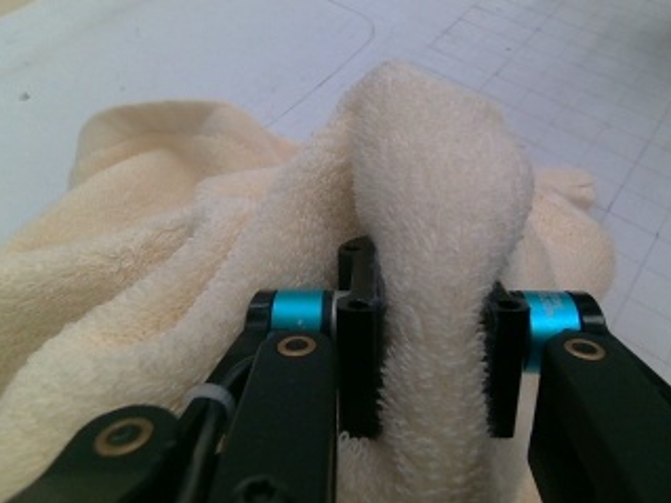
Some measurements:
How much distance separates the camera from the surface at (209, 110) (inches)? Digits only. 8.3
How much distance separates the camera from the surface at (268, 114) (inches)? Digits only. 10.6
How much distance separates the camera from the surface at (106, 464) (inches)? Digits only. 2.1
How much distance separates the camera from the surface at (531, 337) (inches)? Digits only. 3.1
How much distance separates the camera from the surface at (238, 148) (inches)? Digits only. 8.4
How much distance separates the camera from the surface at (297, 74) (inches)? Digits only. 11.5
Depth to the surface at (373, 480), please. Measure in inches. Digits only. 3.3
